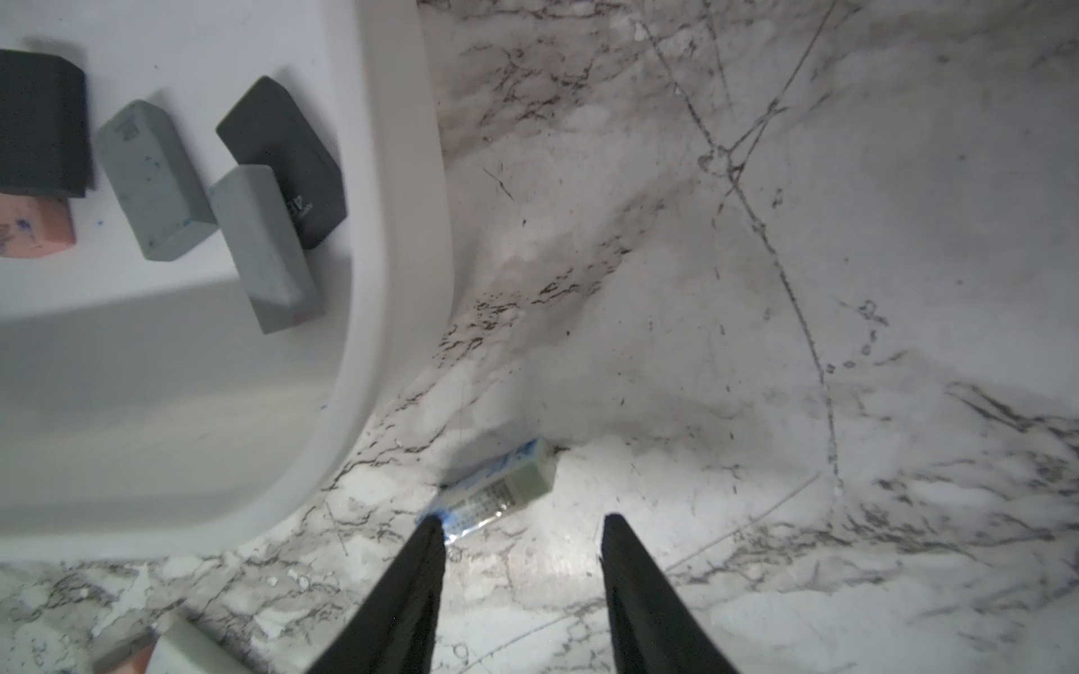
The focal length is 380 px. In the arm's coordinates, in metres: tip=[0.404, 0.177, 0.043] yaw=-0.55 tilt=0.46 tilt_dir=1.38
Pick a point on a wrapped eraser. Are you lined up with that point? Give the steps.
Wrapped eraser: pixel (502, 482)
Going straight down, the gripper lands at: (543, 488)
Offset right in the image ≈ -0.010 m
Offset up in the image ≈ 0.009 m
Image right, in the arm's axes = (cos(yaw), sin(yaw)) = (cos(-0.55), sin(-0.55)) = (0.853, -0.523)
Image up, in the arm's axes = (-sin(yaw), cos(yaw)) = (0.523, 0.853)
Move = offset right × image right + offset up × image up = -0.010 × (0.853, -0.523) + 0.009 × (0.523, 0.853) = (-0.004, 0.013) m
Goal = tip + move = (0.404, 0.177) + (-0.004, 0.013) = (0.400, 0.190) m
Length of the move = √((-0.004)² + 0.013²) = 0.014 m
Lined up (within 0.02 m)? 0.014 < 0.02, so yes
